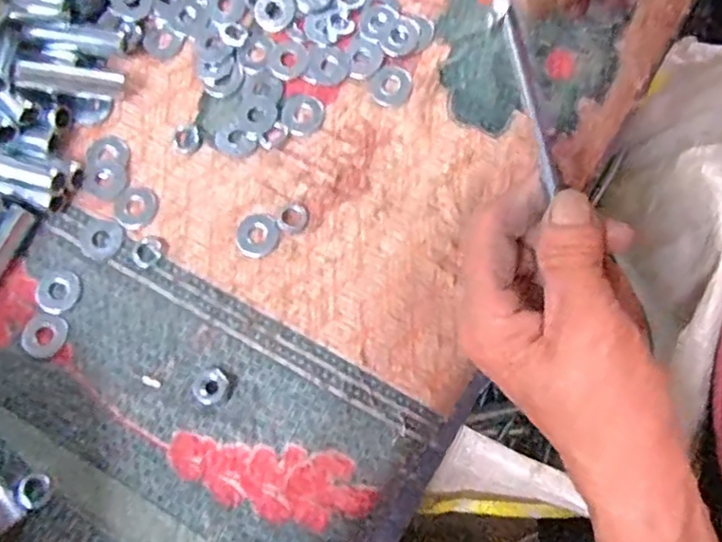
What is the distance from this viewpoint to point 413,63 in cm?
28.0

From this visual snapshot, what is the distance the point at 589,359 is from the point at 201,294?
155 millimetres

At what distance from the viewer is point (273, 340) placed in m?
0.255

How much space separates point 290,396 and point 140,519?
0.073 metres

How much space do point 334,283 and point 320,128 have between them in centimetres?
7.3

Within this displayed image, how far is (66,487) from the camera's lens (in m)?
0.243

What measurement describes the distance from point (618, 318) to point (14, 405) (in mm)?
237

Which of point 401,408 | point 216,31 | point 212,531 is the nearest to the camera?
point 212,531

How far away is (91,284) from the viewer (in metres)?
0.264

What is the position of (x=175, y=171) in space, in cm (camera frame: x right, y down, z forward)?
(-8.2, -4.4, 27.5)

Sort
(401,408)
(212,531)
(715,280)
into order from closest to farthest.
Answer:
(212,531), (401,408), (715,280)

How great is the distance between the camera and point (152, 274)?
0.866ft

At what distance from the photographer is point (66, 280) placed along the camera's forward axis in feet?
0.866

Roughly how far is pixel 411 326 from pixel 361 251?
37 millimetres

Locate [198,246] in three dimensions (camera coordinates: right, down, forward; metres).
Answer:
(-0.070, -0.010, 0.267)

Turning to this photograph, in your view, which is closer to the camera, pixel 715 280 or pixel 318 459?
pixel 318 459

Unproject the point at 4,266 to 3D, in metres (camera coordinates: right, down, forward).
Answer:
(-0.151, -0.002, 0.263)

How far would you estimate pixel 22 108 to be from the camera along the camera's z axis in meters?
0.262

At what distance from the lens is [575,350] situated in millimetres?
220

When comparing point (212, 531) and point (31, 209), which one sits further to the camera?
point (31, 209)

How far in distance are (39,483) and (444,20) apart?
0.258 metres

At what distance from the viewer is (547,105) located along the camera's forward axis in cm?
27.6

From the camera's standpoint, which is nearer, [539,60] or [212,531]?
[212,531]
